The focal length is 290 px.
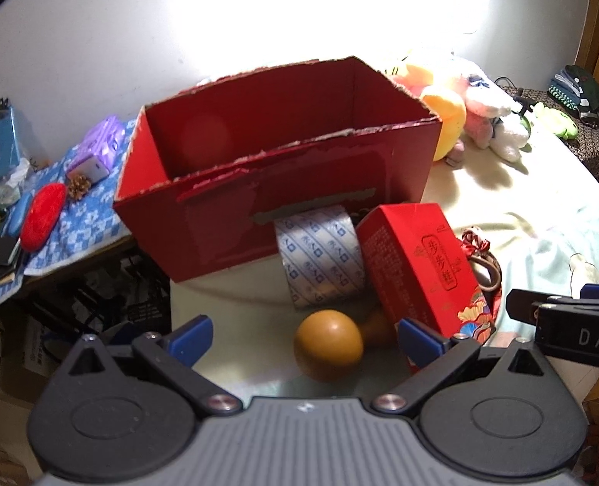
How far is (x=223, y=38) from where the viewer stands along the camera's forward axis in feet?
1.821

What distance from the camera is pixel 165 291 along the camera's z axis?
80.9cm

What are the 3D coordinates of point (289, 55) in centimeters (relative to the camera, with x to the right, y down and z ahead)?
(-3.0, -48.3, 62.2)

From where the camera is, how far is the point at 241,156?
37.9 centimetres

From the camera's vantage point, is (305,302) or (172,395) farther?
(305,302)

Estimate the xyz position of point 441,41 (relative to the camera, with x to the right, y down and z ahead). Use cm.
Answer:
(40.4, -58.8, 60.0)

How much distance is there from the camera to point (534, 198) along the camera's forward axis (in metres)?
0.332

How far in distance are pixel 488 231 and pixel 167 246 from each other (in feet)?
1.213

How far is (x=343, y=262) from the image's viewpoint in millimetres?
224

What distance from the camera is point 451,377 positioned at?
0.069m

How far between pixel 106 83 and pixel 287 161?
0.719m

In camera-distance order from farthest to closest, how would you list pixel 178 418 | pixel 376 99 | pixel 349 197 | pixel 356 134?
pixel 376 99 → pixel 349 197 → pixel 356 134 → pixel 178 418

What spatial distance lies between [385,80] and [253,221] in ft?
0.719

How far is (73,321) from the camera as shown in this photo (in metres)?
0.772

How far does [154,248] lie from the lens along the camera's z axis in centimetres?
24.8

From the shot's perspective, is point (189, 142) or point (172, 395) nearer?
point (172, 395)

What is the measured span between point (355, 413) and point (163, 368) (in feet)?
0.182

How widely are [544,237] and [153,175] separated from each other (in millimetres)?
524

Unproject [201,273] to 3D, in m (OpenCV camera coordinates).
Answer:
(-0.108, 0.034, 0.303)

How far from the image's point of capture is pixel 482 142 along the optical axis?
375 mm

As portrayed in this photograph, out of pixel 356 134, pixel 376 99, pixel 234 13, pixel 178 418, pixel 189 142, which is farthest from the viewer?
pixel 234 13

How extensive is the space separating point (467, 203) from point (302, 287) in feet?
0.865
